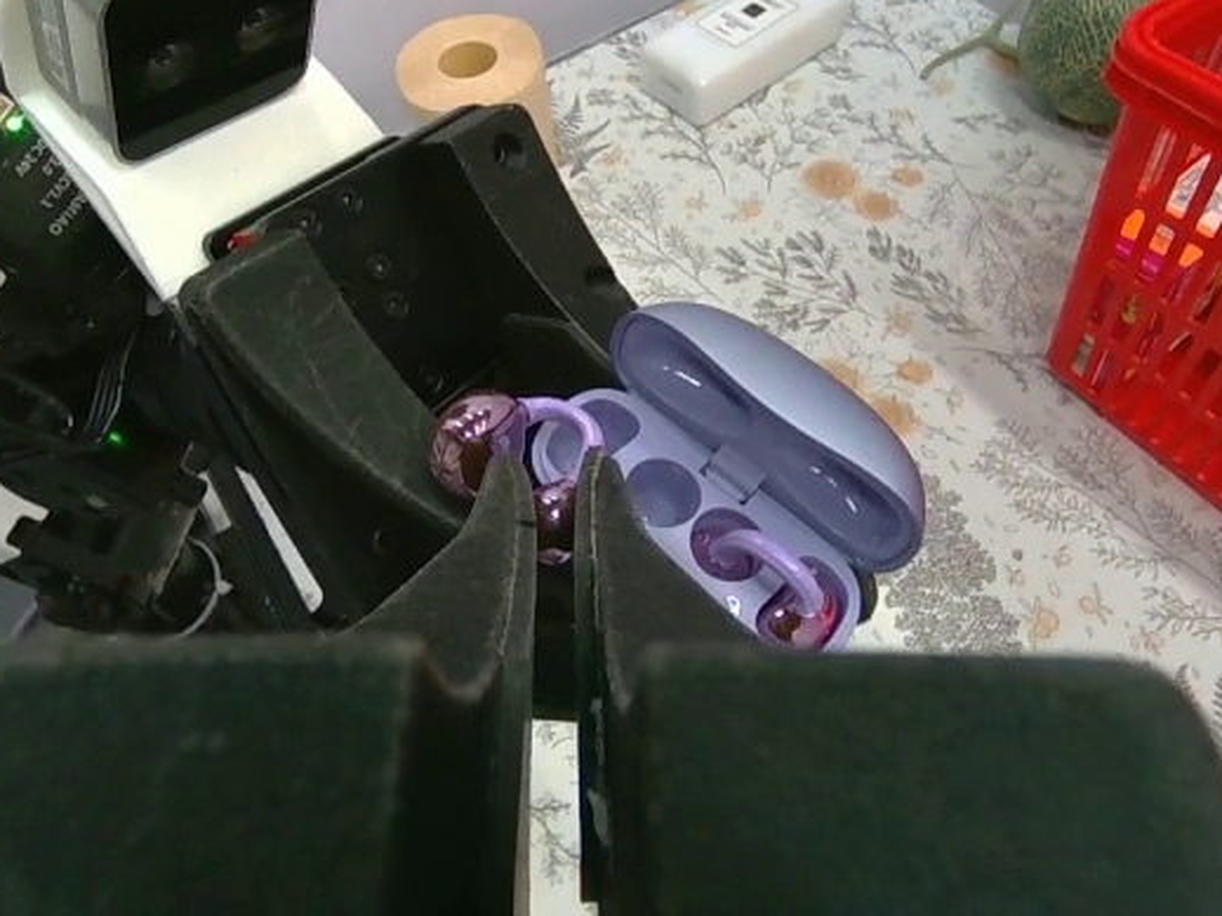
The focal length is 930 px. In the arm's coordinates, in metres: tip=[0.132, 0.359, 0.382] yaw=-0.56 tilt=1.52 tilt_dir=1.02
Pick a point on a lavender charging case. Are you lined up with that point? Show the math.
Lavender charging case: pixel (728, 434)
Spot straight below the gripper: (652, 856)
Offset right in the image ≈ 0.028 m
Offset up in the image ≈ 0.012 m
Image right, in the arm's axes = (cos(yaw), sin(yaw)) = (cos(-0.56), sin(-0.56)) = (0.847, -0.531)
Image up, in the arm's axes = (-sin(yaw), cos(yaw)) = (0.531, 0.847)
Move = offset right × image right + offset up × image up = 0.028 × (0.847, -0.531) + 0.012 × (0.531, 0.847) = (0.030, -0.005) m
Goal = tip + move = (0.132, 0.359) + (0.030, -0.005) = (0.162, 0.354) m
Length of the move = √(0.030² + (-0.005)²) = 0.030 m
Lined up (within 0.02 m)? 0.030 ≥ 0.02, so no
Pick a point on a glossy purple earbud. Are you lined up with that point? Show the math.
Glossy purple earbud: pixel (483, 427)
Spot straight below the gripper: (652, 856)
Offset right in the image ≈ -0.013 m
Offset up in the image ≈ 0.010 m
Image right, in the arm's axes = (cos(yaw), sin(yaw)) = (cos(-0.56), sin(-0.56)) = (0.847, -0.531)
Image up, in the arm's axes = (-sin(yaw), cos(yaw)) = (0.531, 0.847)
Move = offset right × image right + offset up × image up = -0.013 × (0.847, -0.531) + 0.010 × (0.531, 0.847) = (-0.006, 0.015) m
Goal = tip + move = (0.132, 0.359) + (-0.006, 0.015) = (0.126, 0.374) m
Length of the move = √((-0.006)² + 0.015²) = 0.016 m
Lined up (within 0.02 m)? 0.016 < 0.02, so yes
